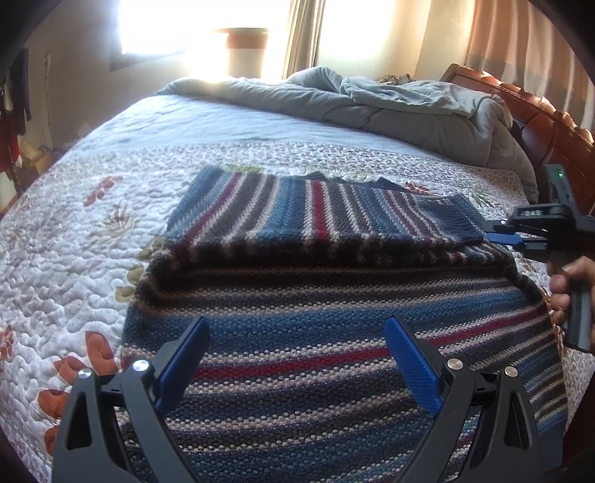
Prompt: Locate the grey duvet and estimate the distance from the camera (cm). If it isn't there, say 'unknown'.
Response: <372, 108>, 65.5 cm

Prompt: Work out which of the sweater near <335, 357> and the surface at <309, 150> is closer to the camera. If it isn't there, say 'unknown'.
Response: the sweater near <335, 357>

